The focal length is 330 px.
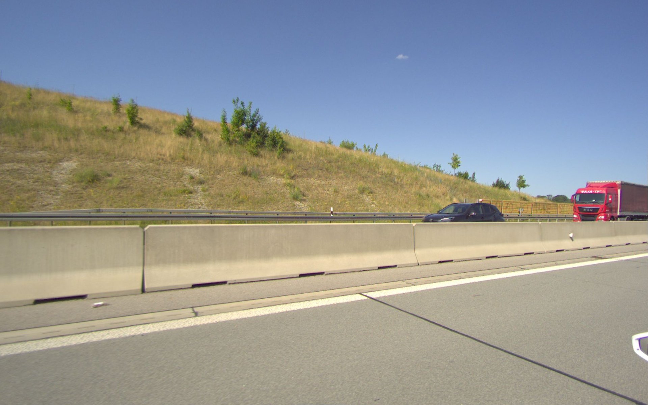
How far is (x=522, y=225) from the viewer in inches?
436

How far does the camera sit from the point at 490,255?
9.69m

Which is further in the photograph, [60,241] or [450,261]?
[450,261]

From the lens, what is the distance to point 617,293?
5837 millimetres

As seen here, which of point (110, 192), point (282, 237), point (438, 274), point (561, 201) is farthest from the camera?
point (561, 201)

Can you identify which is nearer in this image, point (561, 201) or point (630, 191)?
point (630, 191)

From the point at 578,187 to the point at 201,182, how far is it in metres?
33.8

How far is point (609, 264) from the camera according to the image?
880 centimetres

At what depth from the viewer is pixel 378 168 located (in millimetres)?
40575

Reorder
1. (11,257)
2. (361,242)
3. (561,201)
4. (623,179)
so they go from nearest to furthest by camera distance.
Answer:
1. (11,257)
2. (361,242)
3. (623,179)
4. (561,201)

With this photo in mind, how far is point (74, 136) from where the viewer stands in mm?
25868

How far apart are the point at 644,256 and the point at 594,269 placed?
168 inches

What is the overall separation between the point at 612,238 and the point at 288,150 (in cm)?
2863

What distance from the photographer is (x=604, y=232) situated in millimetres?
14297

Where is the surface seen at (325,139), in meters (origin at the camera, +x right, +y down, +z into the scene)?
(-0.12, -9.73, 51.75)

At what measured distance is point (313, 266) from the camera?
6.78 m

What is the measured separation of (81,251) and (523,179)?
5463 cm

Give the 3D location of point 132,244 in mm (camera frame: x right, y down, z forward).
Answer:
(-3075, 597, 5254)

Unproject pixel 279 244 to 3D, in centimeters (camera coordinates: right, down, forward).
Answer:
(-92, 76, 654)

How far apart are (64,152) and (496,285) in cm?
2830

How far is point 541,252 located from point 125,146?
28.8 m

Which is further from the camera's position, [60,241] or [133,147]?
[133,147]

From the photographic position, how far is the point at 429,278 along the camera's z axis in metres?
6.62
